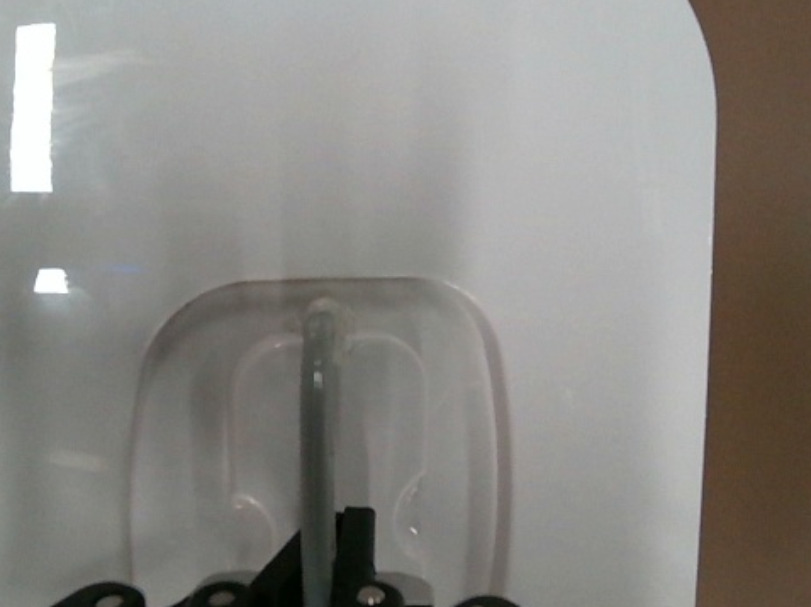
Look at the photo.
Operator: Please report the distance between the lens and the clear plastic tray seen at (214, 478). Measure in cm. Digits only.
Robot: 21.3
